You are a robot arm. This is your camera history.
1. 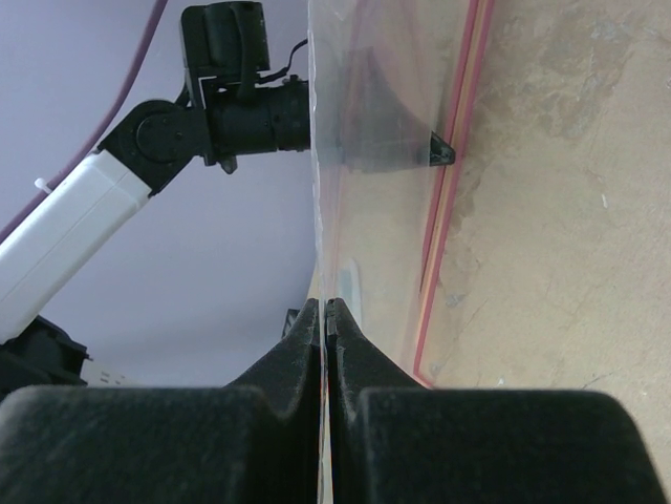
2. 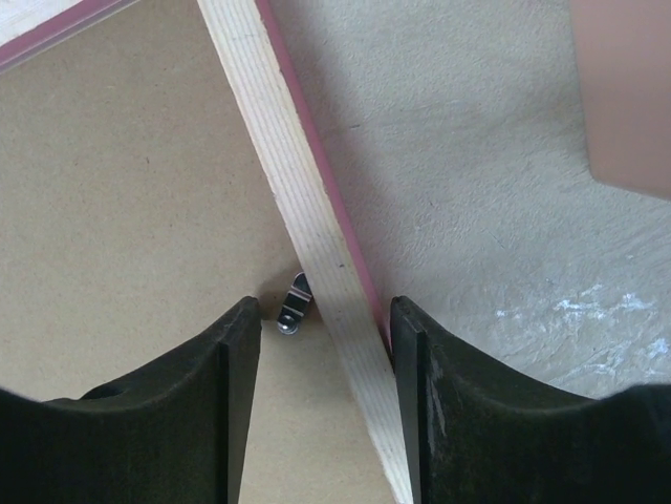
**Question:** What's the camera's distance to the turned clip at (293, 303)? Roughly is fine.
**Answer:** 157 millimeters

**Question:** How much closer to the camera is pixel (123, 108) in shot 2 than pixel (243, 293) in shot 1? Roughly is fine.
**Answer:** 609 millimeters

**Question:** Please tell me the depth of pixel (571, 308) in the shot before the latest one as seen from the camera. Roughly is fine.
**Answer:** 297 millimeters

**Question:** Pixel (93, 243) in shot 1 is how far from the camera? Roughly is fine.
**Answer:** 369 millimeters

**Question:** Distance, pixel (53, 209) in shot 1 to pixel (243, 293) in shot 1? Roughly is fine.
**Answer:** 428 millimeters

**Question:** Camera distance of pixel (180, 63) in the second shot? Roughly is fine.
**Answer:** 147 millimeters

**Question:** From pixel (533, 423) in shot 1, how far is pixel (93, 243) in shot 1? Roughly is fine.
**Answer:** 398 millimeters

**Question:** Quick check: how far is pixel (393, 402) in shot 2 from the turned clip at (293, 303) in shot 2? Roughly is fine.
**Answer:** 47 millimeters

